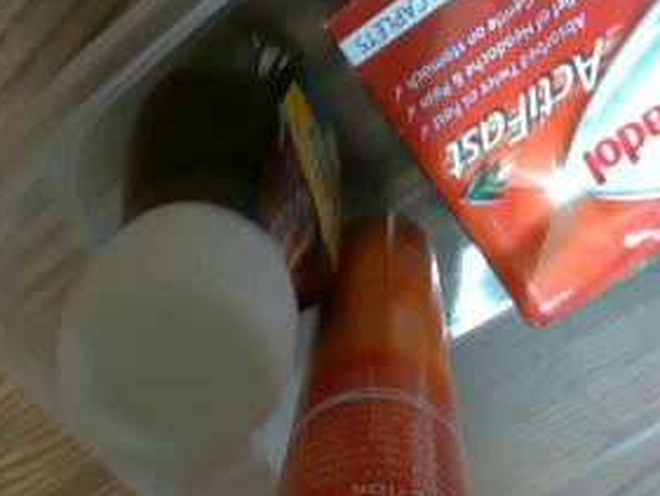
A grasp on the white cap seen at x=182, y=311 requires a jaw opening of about 2.9 cm.
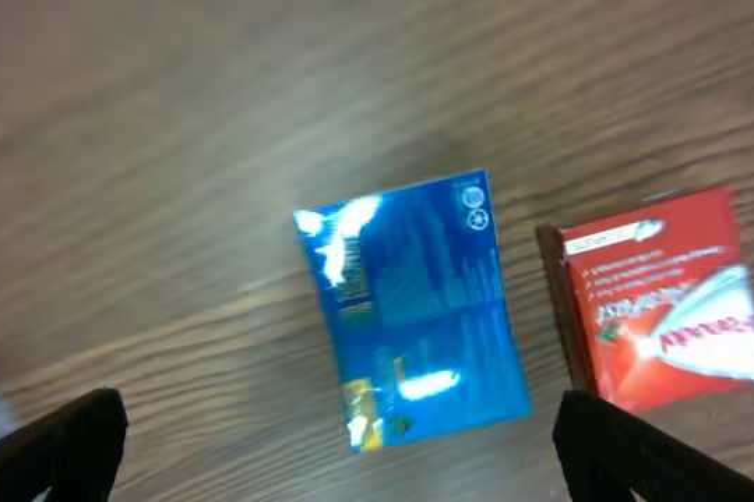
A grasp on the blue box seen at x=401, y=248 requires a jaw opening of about 7.5 cm.
